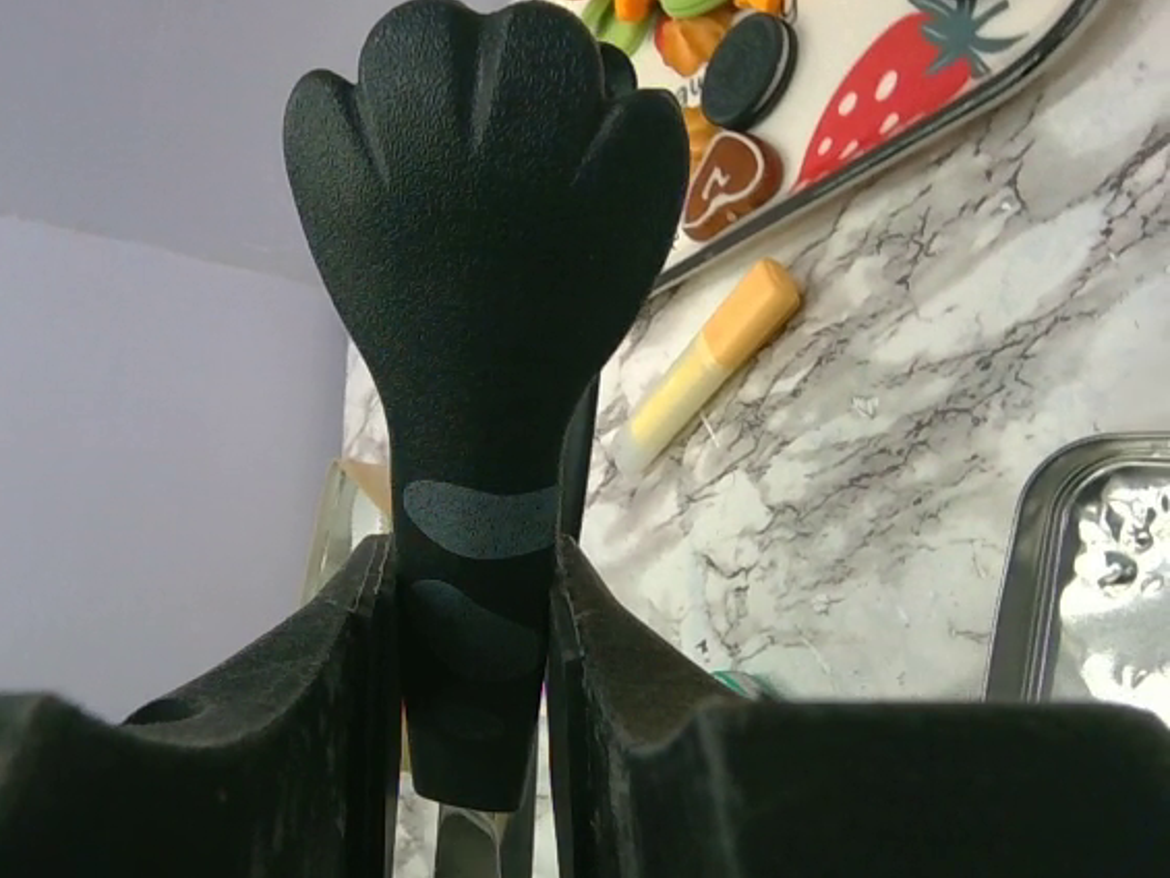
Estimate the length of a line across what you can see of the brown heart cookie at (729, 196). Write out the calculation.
Physical span ≈ 4.3 cm
Edges: (710, 238), (757, 137)
Span in pixels = √((757 − 710)² + (238 − 137)²) = 111 px
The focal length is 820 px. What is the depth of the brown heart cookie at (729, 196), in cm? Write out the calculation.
Distance from the camera = focal length × physical span ÷ span in pixels = 820 × 4.3 ÷ 111 = 31.8 cm
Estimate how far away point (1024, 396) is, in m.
0.225
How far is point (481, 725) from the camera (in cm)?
12.6
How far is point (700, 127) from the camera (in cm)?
36.1
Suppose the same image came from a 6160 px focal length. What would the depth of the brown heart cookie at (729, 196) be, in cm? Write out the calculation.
Distance from the camera = focal length × physical span ÷ span in pixels = 6160 × 4.3 ÷ 111 = 238.6 cm
